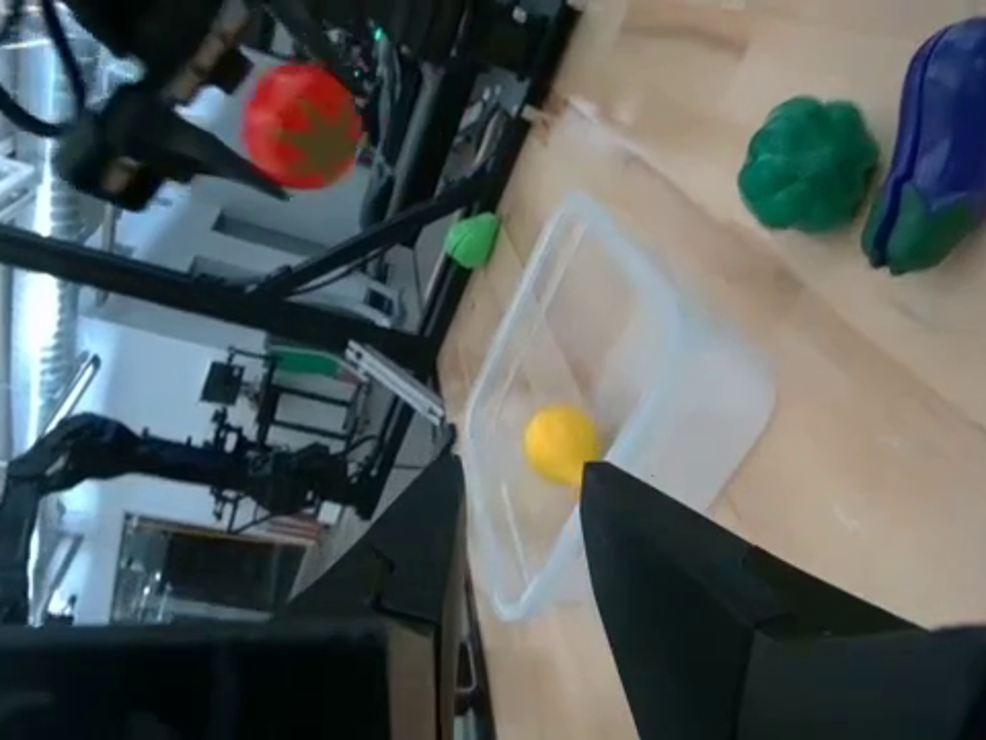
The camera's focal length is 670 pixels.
Q1. Is the sign of range_to(the yellow toy lemon) minus range_to(the purple toy eggplant) positive or negative?
A1. positive

Q2. To put a marker next to the purple toy eggplant on the side farthest from the yellow toy lemon, should it go on the right or left of the purple toy eggplant in the photo?
A2. right

Q3. If I slice the image with a vertical cut through the gripper, which piece, left or right, would not contain the purple toy eggplant?
A3. left

Q4. Seen from the wrist camera, should the robot steer its gripper left or right to approach the yellow toy lemon?
A4. right

Q5. Which of the yellow toy lemon or the purple toy eggplant could a straight wire from the camera reach using the shorter length?
A5. the purple toy eggplant

